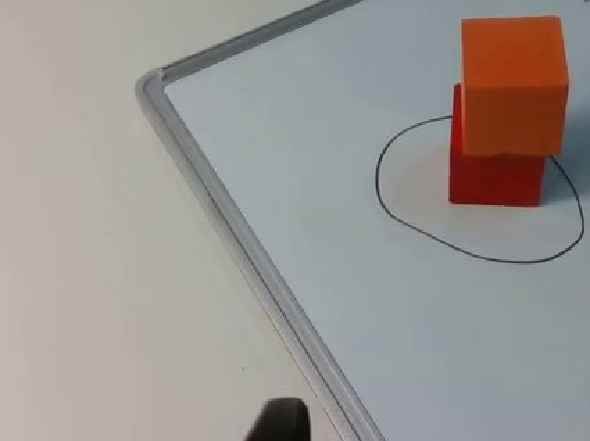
[INFO] distance camera to the orange cube located at column 512, row 79: 40 cm
[INFO] the point at column 329, row 340 z-depth: 45 cm
[INFO] range to the point at column 560, row 346: 42 cm
